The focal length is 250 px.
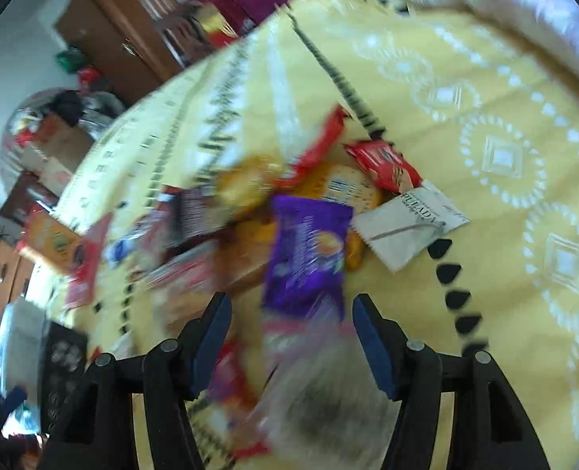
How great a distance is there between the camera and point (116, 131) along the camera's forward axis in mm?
799

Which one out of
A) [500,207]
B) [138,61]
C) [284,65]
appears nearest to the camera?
[500,207]

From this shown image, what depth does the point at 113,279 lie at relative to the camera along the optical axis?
0.932 feet

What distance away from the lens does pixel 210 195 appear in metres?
0.199

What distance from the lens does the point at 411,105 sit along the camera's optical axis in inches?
8.26

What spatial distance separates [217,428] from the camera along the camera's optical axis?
0.440ft

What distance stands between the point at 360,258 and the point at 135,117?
3.357 feet

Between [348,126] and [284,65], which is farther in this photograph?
[284,65]

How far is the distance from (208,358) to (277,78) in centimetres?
43.8

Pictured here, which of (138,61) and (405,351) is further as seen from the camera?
(138,61)

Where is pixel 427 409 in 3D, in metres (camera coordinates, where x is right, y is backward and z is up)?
(0.035, -0.043, -0.045)

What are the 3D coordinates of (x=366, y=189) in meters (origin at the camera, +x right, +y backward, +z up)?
(0.059, -0.179, 0.035)

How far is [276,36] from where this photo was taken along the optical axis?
579 mm

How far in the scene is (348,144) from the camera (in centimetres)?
21.6

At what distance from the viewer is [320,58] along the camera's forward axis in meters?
0.346

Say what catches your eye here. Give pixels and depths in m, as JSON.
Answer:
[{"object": "purple packet", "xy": [309, 249], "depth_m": 0.145}]

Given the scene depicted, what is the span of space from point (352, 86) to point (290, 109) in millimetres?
90
